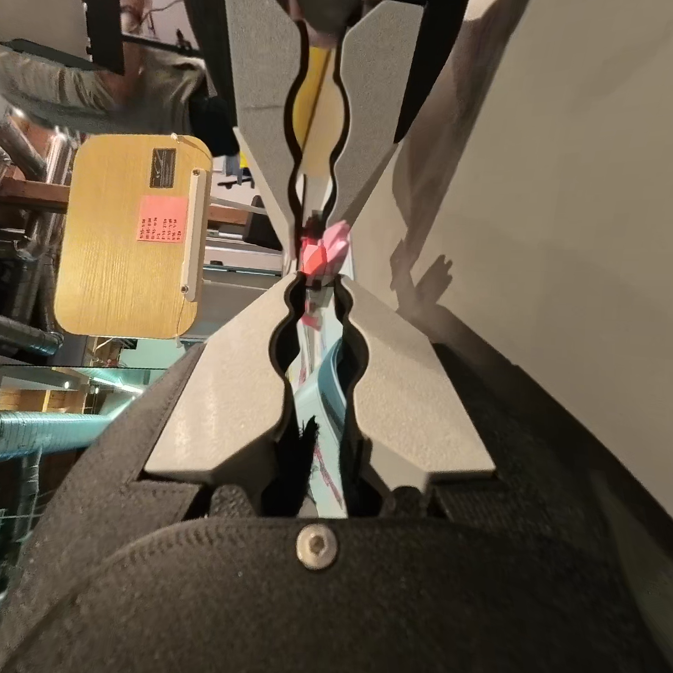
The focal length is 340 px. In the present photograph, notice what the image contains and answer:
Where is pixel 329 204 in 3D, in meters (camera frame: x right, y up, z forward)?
(-0.003, 0.061, 0.152)

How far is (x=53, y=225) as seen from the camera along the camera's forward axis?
287.1cm

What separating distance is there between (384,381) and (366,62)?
110 millimetres

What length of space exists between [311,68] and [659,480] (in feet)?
1.705

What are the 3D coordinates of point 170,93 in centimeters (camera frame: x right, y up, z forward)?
(-66.2, 97.0, 126.8)

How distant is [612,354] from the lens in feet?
0.264

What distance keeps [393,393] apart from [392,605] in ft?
0.137

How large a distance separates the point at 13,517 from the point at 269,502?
15.574ft

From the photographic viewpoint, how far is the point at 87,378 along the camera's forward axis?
4062 mm

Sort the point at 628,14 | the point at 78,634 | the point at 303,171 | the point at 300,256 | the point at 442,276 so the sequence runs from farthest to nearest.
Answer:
the point at 303,171 → the point at 300,256 → the point at 442,276 → the point at 628,14 → the point at 78,634

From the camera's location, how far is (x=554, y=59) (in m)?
0.096

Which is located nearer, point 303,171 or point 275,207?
point 275,207

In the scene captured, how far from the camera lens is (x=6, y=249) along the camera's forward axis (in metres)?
2.638

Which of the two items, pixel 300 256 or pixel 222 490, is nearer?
pixel 222 490

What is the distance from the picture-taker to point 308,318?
19.8cm

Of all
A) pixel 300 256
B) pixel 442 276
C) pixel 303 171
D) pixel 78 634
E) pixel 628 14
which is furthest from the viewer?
pixel 303 171

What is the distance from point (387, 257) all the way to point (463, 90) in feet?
0.283

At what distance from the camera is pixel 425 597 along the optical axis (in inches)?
1.90

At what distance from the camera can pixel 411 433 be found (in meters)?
0.074

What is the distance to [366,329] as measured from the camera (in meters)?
0.102

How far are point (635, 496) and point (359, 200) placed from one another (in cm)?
12.7

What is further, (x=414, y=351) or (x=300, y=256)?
(x=300, y=256)

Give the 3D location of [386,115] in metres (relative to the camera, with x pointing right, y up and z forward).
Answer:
(0.019, 0.084, 0.124)
